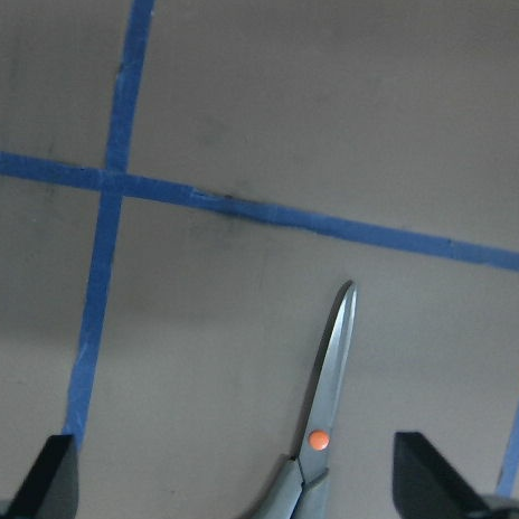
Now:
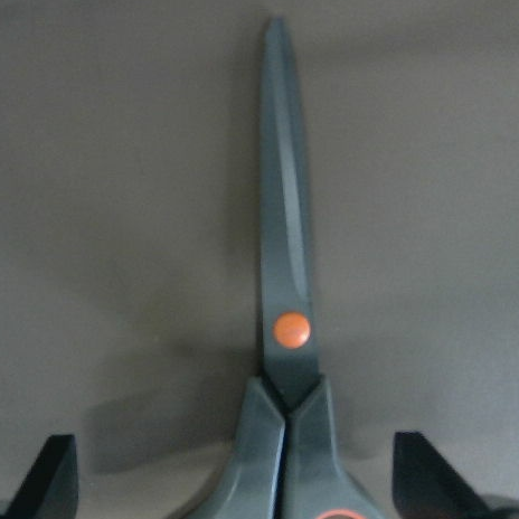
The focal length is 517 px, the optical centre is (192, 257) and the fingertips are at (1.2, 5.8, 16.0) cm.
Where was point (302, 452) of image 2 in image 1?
[306, 509]
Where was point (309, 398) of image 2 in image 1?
[318, 481]
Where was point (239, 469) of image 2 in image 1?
[270, 508]
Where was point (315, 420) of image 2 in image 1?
[319, 494]
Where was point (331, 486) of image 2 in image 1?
out of view
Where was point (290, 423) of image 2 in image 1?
[304, 491]
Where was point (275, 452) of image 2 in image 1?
[291, 505]
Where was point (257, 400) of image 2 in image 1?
[290, 474]
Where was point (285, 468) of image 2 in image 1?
[294, 515]
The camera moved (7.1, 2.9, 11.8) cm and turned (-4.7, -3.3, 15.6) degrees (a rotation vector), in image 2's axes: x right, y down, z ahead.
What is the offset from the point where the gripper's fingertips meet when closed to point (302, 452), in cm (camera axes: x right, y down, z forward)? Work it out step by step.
Match in image 1: (306, 509)
Lens distortion: small
Corrected for the turn = (306, 509) rotated by (4.7, 3.3, -15.6) degrees = (390, 420)
Parallax in x = 390 - 302 = 88 px
Pixels from centre = 390 - 192 = 198 px
Depth = (focal length · move right - pixels from centre · move ahead) / parallax = (517 · 7.1 - 198 · 11.8) / 88 = (3670.7 - 2336.4) / 88 = 1334.3 / 88 = 15.2 cm
Right of the camera = (x - centre x) · depth / focal length = (302 - 192) · 15.2 / 517 = 3.2 cm
Down from the camera = (y - centre y) · depth / focal length = (452 - 257) · 15.2 / 517 = 5.7 cm
From the fingertips = (right, down, depth) - fingertips = (3.2, 5.7, 15.2) - (1.2, 5.8, 16.0) = (2.0, -0.1, -0.8) cm
Between the fingers? maybe
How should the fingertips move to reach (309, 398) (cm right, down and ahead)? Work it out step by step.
Match in image 1: (318, 481)
Lens distortion: small
Corrected for the turn = (318, 481) rotated by (4.7, 3.3, -15.6) degrees = (395, 391)
Parallax in x = 395 - 309 = 86 px
Pixels from centre = 395 - 192 = 203 px
Depth = (focal length · move right - pixels from centre · move ahead) / parallax = (517 · 7.1 - 203 · 11.8) / 86 = (3670.7 - 2395.4) / 86 = 1275.3 / 86 = 14.8 cm
Right of the camera = (x - centre x) · depth / focal length = (309 - 192) · 14.8 / 517 = 3.3 cm
Down from the camera = (y - centre y) · depth / focal length = (398 - 257) · 14.8 / 517 = 4.0 cm
From the fingertips = (right, down, depth) - fingertips = (3.3, 4.0, 14.8) - (1.2, 5.8, 16.0) = (2.1, -1.8, -1.2) cm
Between the fingers? no
